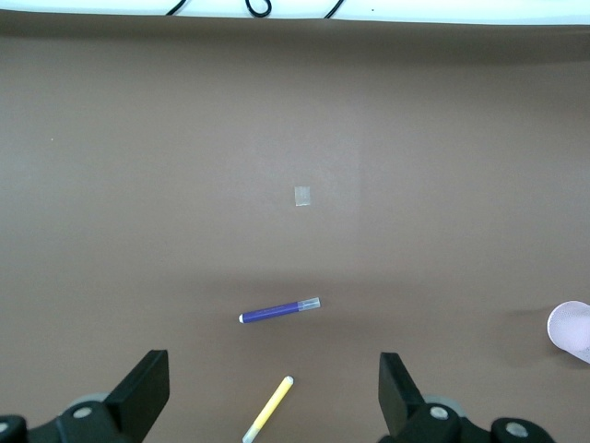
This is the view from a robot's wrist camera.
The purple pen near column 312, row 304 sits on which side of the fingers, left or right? right
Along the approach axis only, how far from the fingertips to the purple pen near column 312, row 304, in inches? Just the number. 15.9
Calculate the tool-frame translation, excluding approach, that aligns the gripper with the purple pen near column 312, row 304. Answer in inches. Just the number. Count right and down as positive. (1.3, 3.9)
